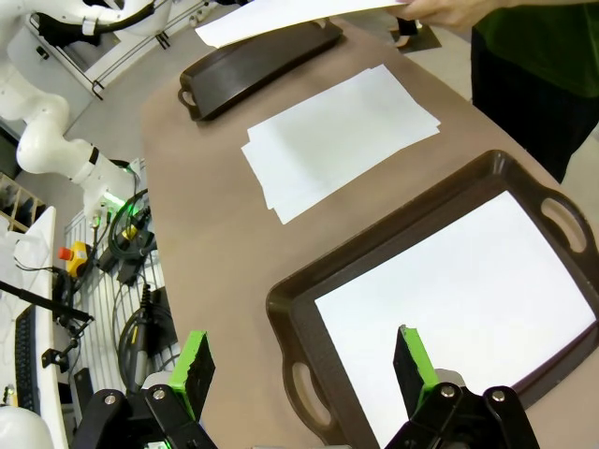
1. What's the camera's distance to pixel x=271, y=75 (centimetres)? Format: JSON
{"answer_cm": 67.3}
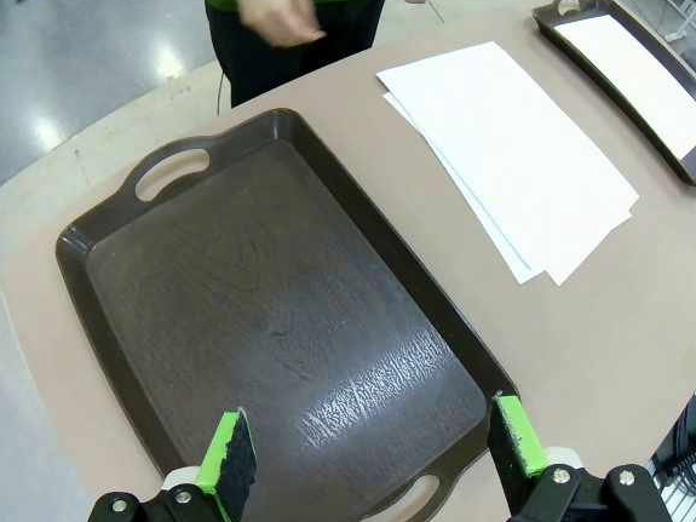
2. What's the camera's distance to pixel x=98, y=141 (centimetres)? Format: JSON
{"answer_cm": 145.0}
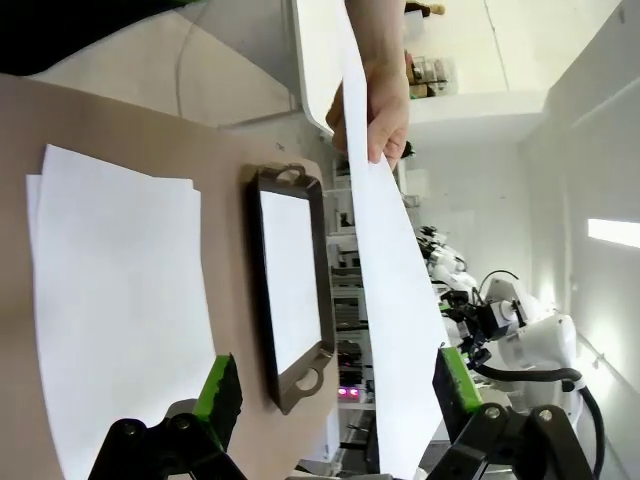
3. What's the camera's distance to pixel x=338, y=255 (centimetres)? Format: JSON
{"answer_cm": 390.4}
